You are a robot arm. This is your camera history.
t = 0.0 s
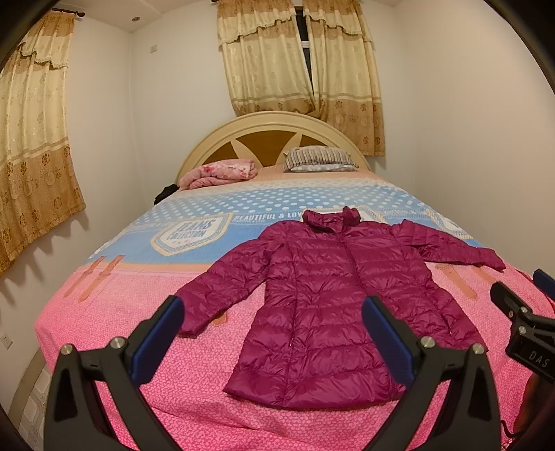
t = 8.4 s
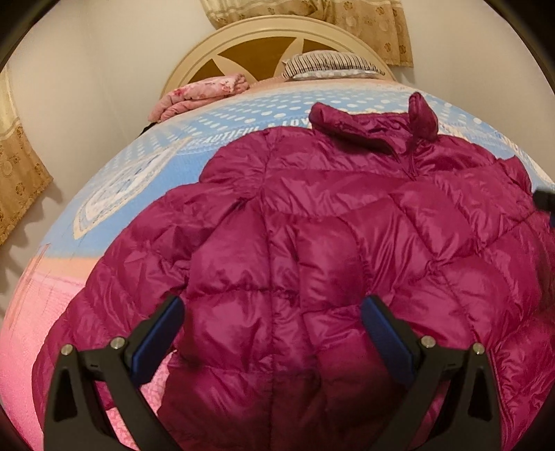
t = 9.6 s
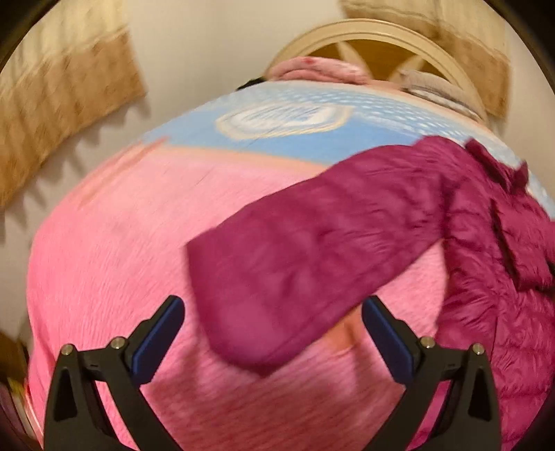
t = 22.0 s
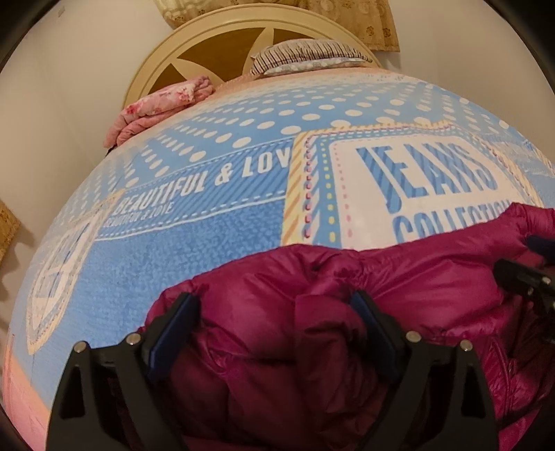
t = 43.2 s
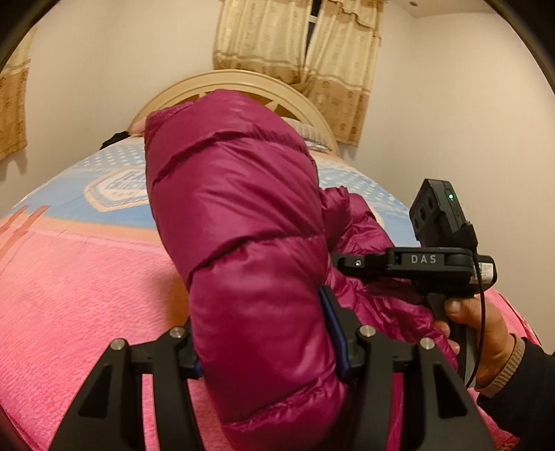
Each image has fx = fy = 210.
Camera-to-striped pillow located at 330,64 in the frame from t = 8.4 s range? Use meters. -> ~0.89 m.
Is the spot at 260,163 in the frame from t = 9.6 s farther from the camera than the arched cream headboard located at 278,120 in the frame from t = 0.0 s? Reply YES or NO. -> NO.
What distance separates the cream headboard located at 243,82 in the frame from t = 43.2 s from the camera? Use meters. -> ~1.36 m.
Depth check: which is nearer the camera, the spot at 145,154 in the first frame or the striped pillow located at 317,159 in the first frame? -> The striped pillow located at 317,159 in the first frame.
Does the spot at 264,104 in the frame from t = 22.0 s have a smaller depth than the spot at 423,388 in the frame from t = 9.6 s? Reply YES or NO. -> NO.
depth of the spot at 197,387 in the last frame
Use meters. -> ~0.13 m.
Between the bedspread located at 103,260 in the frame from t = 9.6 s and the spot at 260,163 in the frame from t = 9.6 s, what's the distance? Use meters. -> ~0.24 m.
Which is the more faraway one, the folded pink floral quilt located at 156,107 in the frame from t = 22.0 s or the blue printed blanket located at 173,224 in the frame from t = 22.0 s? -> The folded pink floral quilt.
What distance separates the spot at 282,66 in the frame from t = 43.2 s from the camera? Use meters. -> ~1.34 m.
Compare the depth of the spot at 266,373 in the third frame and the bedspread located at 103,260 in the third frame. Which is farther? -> The bedspread located at 103,260 in the third frame.
